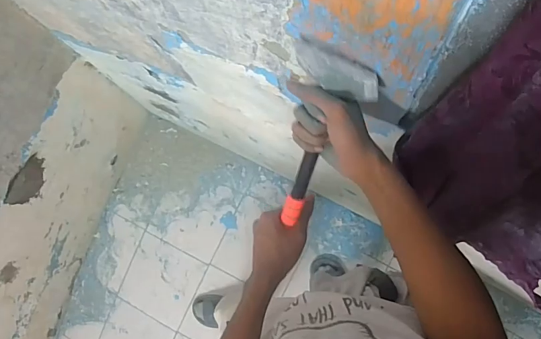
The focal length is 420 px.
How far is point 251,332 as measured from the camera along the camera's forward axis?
0.495 m

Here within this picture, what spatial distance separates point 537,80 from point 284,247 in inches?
16.22

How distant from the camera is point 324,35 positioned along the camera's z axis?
16.30 inches

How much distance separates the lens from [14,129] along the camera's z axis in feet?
3.243

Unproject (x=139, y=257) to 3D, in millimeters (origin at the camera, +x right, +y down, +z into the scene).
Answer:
(-529, 342, 1587)

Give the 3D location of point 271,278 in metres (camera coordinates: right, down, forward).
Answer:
(0.001, 0.142, 0.534)

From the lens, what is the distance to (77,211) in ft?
4.656

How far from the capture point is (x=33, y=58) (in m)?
0.942

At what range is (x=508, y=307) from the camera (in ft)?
4.636

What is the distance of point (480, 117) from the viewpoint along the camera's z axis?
0.975 feet

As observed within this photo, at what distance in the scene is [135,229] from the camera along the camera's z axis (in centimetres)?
161.0

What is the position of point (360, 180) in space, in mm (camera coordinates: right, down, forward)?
(101, 11, 464)

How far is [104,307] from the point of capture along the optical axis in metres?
1.562

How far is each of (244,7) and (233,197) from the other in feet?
3.933
